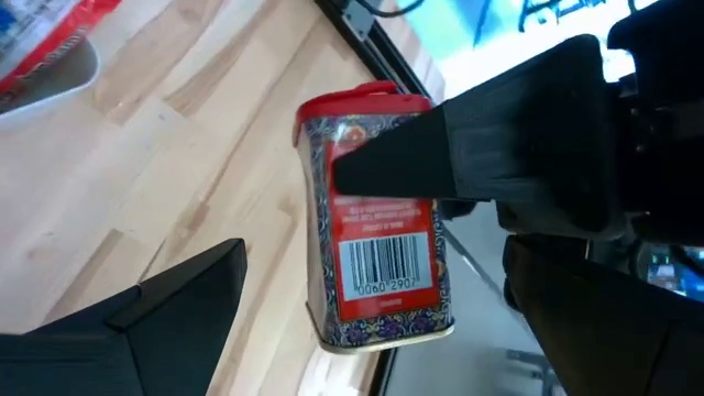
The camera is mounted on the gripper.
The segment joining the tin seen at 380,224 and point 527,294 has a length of 1.9 in.
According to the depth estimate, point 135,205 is 13.1 in from the camera.
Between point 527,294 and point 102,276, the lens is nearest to point 527,294.
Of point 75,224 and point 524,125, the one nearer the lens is point 524,125.
